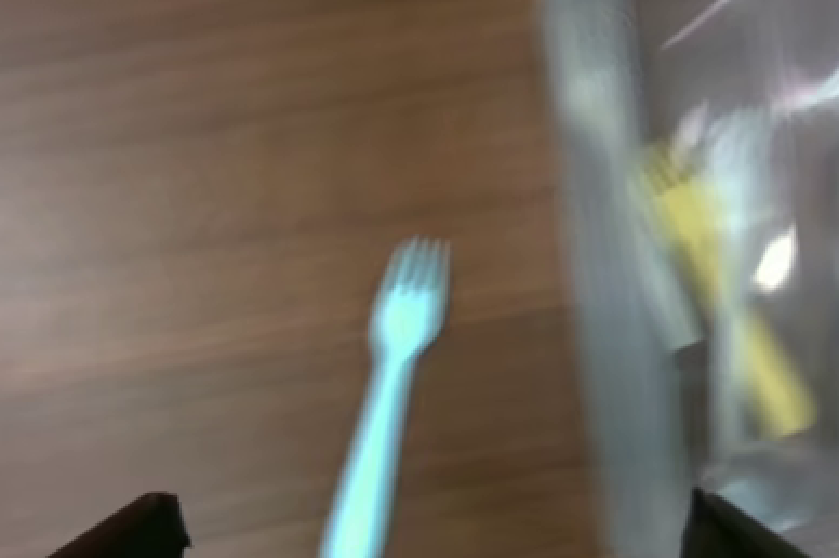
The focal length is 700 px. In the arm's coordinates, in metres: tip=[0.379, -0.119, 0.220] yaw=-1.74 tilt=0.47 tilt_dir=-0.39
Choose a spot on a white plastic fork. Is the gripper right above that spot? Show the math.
White plastic fork: pixel (409, 301)
Where the gripper would land: (378, 351)
Gap right in the picture ~ 0.014 m
Gap up in the picture ~ 0.024 m
Picture right, in the arm's axes = (cos(yaw), sin(yaw)) = (cos(-1.74), sin(-1.74)) = (-0.168, -0.986)
Picture up, in the arm's axes = (-sin(yaw), cos(yaw)) = (0.986, -0.168)
Move = gap right * picture right + gap up * picture up = 0.014 * (-0.168, -0.986) + 0.024 * (0.986, -0.168) = (0.021, -0.018) m
New position = tip + move = (0.379, -0.119) + (0.021, -0.018) = (0.400, -0.137) m
Length of the move = sqrt(0.021**2 + (-0.018)**2) = 0.028 m
Lined up (within 0.02 m)? 0.028 >= 0.02, so no
